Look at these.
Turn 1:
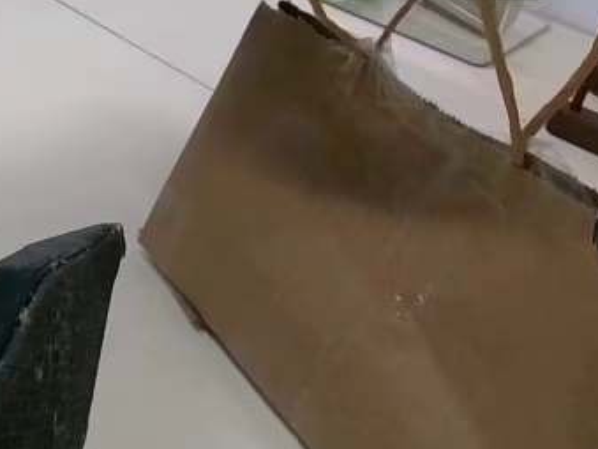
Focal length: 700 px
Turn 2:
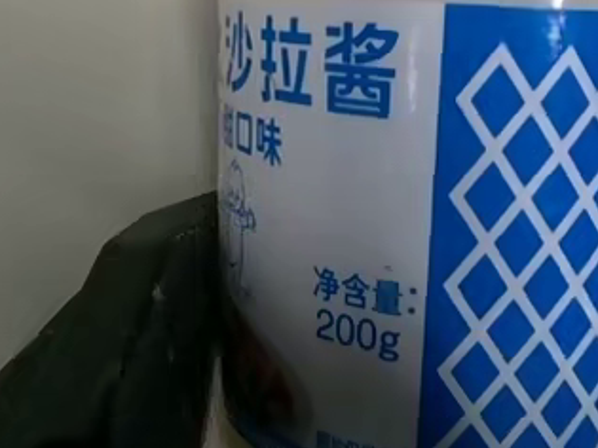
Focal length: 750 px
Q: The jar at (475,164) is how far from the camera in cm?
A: 6.2 centimetres
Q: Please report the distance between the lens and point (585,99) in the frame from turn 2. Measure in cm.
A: 6.1 centimetres
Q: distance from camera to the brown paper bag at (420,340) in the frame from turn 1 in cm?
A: 21.8 centimetres
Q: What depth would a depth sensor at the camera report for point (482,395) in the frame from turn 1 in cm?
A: 20.6 centimetres
